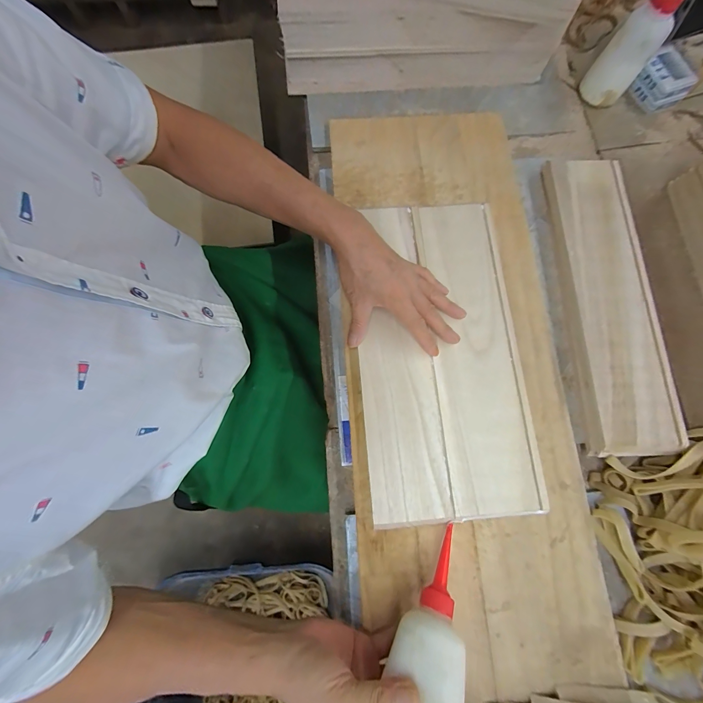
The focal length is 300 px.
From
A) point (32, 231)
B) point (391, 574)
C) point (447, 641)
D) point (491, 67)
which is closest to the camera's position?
point (32, 231)

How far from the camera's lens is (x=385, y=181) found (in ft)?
1.358

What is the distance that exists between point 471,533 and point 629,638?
18.5 centimetres

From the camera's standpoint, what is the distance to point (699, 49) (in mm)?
442

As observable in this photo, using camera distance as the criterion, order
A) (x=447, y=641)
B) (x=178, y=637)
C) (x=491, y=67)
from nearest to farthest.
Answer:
(x=447, y=641), (x=178, y=637), (x=491, y=67)

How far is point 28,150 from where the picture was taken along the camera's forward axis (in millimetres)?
176

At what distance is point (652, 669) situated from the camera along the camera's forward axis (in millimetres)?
305

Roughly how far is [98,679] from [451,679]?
27.6 cm

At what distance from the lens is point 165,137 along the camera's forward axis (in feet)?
0.975

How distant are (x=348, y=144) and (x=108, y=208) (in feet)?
1.073

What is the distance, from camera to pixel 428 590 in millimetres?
275

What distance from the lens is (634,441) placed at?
1.083 ft

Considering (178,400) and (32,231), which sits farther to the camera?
(178,400)

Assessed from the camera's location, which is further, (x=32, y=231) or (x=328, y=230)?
(x=328, y=230)

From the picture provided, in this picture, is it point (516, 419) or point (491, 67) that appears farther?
point (491, 67)

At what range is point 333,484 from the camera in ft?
1.136

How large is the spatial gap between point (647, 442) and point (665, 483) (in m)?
0.044

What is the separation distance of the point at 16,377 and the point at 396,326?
0.309 m

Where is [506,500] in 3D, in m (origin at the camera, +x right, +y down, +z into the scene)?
(0.167, 0.160, 0.324)

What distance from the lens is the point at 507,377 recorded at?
1.161 feet

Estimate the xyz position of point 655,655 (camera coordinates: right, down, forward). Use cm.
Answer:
(31.1, 31.0, 30.5)

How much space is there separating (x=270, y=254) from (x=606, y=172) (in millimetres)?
488

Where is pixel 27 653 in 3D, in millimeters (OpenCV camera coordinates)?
(-199, 185, 187)
